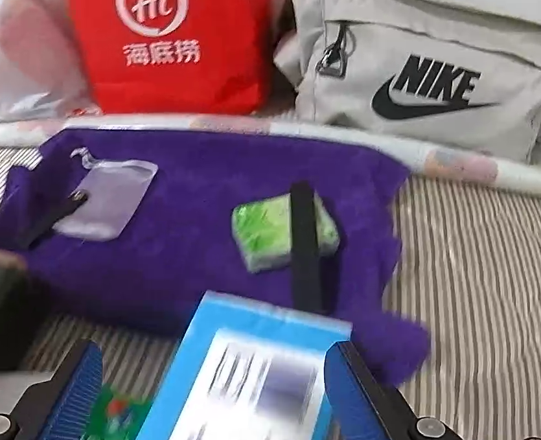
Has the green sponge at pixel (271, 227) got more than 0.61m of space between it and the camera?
No.
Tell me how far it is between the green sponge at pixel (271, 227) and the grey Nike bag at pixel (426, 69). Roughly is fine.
0.24m.
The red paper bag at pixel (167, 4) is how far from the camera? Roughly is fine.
0.39m.
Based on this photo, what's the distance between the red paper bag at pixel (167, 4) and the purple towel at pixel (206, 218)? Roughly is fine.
0.25m.
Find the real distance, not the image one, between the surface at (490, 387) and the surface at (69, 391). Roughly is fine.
0.28m.
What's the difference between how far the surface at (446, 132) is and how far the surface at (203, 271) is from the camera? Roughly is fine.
0.08m.
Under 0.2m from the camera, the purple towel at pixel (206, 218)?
No.
